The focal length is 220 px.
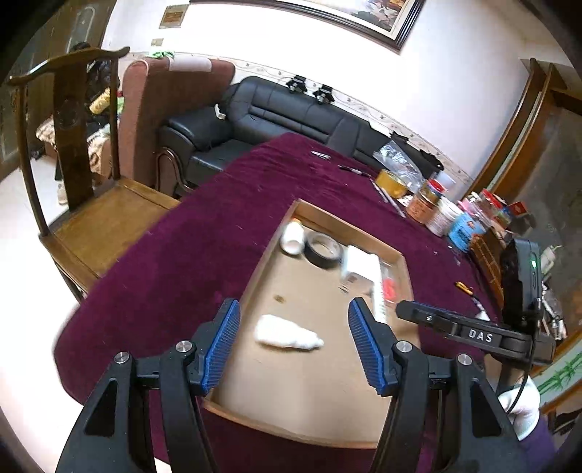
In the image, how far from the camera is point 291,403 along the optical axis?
0.166m

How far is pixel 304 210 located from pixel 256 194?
0.286 feet

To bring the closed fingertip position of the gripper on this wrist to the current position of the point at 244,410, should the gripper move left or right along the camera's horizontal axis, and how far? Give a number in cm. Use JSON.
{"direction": "left", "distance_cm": 4.0}

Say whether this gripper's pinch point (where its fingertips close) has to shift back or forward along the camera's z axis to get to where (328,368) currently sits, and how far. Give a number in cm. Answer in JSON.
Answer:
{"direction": "forward", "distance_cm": 7.3}

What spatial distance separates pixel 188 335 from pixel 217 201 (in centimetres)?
20.4

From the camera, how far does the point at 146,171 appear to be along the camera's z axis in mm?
1094

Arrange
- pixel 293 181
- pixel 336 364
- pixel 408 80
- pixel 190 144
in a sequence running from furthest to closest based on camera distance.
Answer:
pixel 408 80 > pixel 190 144 > pixel 293 181 > pixel 336 364

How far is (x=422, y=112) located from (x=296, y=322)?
1.905 m

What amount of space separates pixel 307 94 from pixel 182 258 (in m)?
1.683

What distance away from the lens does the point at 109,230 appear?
47.7 centimetres

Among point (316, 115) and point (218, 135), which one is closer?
point (218, 135)

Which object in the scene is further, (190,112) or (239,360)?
(190,112)

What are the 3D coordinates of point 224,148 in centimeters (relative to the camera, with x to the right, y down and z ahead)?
(-41.1, -59.9, 123.6)

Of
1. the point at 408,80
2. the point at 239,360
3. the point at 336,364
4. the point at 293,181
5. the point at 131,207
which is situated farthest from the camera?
the point at 408,80

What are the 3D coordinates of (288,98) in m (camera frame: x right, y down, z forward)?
(-0.025, -1.028, 1.314)

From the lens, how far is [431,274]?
0.423m

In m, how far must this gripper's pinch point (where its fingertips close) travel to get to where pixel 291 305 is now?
0.118

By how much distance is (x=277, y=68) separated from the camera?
1334 millimetres

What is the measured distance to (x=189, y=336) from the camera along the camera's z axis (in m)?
0.175

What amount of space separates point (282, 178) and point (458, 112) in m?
1.879

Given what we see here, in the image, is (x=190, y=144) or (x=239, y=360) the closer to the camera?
(x=239, y=360)

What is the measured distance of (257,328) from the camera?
0.680 ft

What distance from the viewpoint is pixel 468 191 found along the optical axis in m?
1.405

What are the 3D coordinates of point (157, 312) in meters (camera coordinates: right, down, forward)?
(-0.125, 0.062, 0.174)

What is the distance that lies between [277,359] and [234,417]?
0.085m

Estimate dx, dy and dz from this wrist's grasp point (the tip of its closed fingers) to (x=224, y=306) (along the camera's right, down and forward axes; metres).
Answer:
(-0.033, -0.005, -0.025)

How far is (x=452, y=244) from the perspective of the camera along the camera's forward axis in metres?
0.582
